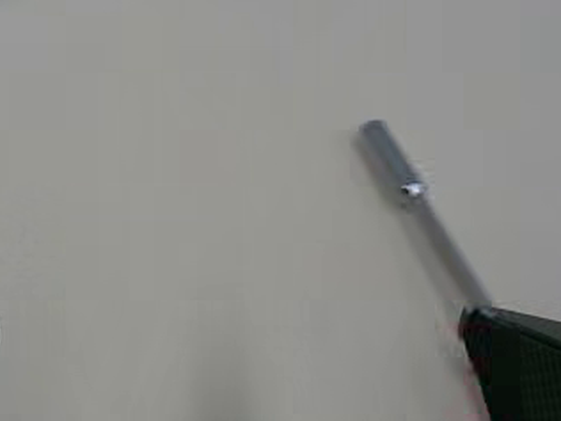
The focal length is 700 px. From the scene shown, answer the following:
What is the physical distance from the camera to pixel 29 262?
0.217 m

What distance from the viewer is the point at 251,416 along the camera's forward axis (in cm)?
18.4

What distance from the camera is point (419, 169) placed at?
0.247m

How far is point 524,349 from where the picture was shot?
8.8 centimetres

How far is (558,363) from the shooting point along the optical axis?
8.1 centimetres

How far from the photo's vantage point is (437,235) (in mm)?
225

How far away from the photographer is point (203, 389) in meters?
0.189

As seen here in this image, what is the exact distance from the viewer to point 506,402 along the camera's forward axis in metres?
0.093
